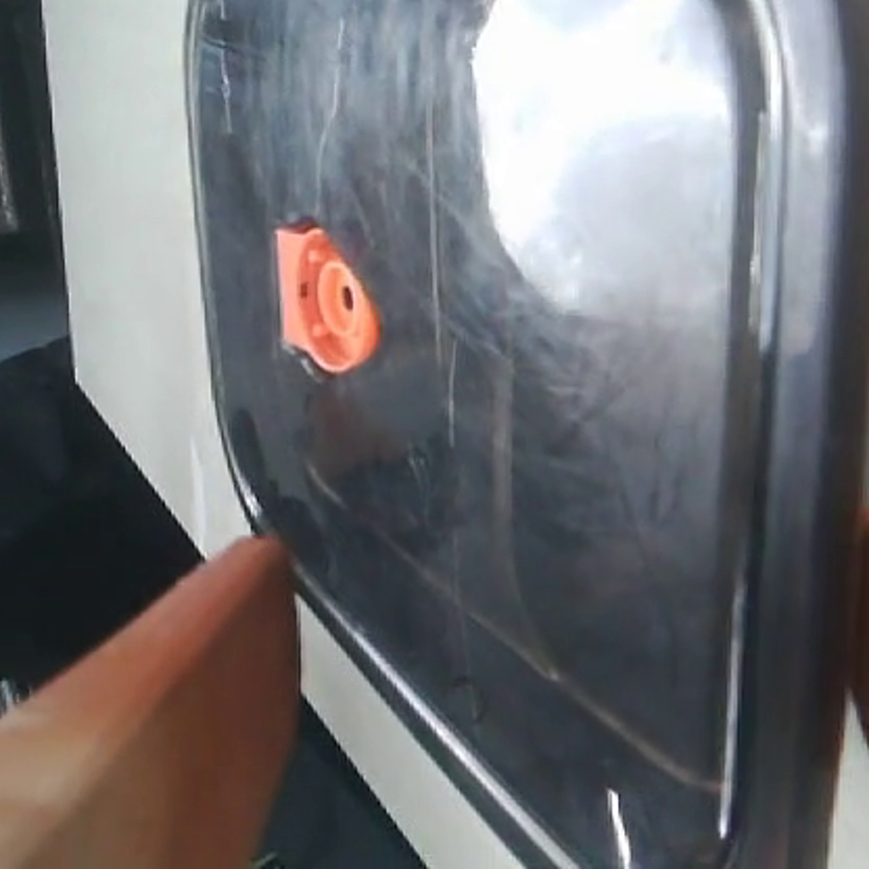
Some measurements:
### How would you describe where the lid is, relative to the fingers, on all three gripper axes?
1. left by 0.5 cm, up by 4.4 cm, forward by 4.1 cm
2. left by 0.5 cm, down by 4.4 cm, forward by 4.1 cm
1

